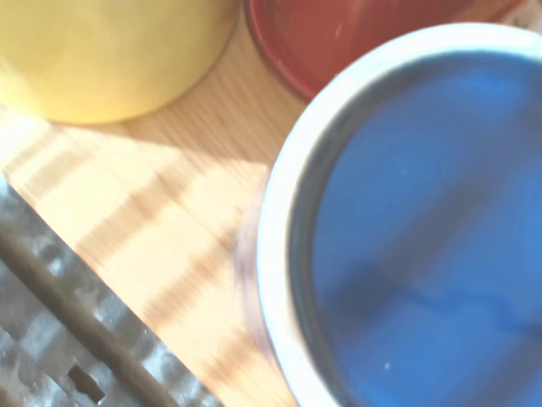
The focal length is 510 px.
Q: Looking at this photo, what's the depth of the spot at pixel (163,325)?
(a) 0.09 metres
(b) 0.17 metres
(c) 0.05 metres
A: (b)
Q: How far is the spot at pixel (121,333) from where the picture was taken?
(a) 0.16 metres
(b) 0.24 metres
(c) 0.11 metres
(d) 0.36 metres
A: (b)
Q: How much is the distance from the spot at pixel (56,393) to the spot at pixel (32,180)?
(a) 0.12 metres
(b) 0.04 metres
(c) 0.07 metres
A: (a)
